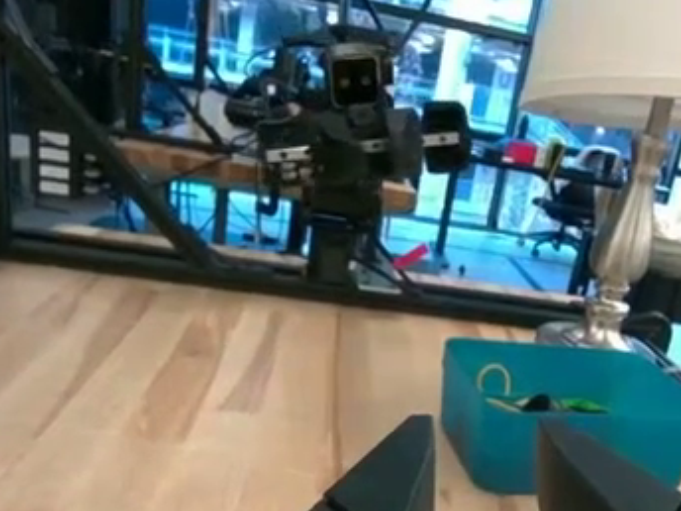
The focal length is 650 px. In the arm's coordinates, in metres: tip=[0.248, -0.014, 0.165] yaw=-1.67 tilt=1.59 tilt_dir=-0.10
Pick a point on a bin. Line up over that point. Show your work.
Bin: at (493, 440)
Going straight down, the gripper lands: below the image
Offset right in the image ≈ 0.049 m
Offset up in the image ≈ 0.279 m
Image right, in the arm's axes = (cos(yaw), sin(yaw)) = (cos(-1.67), sin(-1.67)) = (-0.099, -0.995)
Image up, in the arm's axes = (-sin(yaw), cos(yaw)) = (0.995, -0.099)
Move = offset right · image right + offset up · image up = 0.049 · (-0.099, -0.995) + 0.279 · (0.995, -0.099) = (0.273, -0.076) m
Goal = tip + move = (0.248, -0.014) + (0.273, -0.076) = (0.521, -0.090) m
Distance to move = √(0.273² + (-0.076)²) = 0.283 m
Lined up to begin with (within 0.02 m)? 0.283 ≥ 0.02, so no
